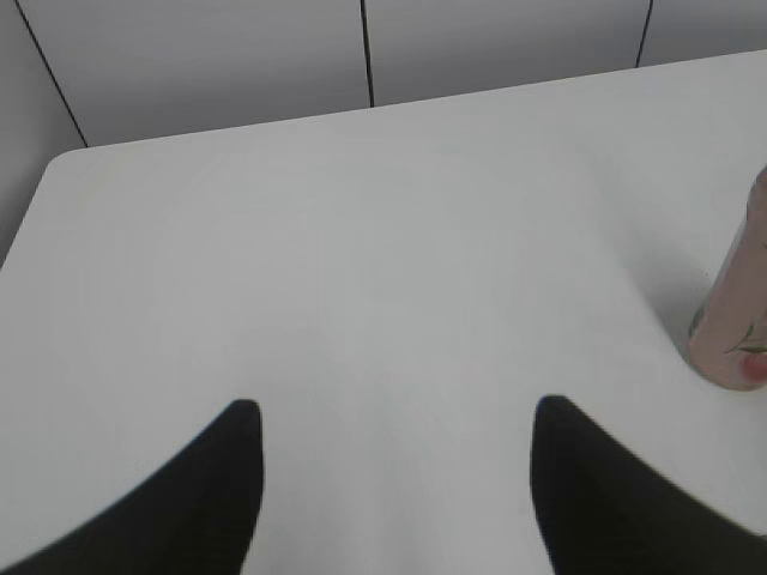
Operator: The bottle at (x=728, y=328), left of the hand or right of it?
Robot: Right.
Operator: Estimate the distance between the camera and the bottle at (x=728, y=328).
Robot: 39.7 centimeters.
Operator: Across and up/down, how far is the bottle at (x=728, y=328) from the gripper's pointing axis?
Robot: Right: 22.5 centimeters and down: 10.5 centimeters.
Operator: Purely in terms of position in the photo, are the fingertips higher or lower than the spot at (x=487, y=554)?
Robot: Higher.
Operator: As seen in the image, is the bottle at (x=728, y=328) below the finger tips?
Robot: No.
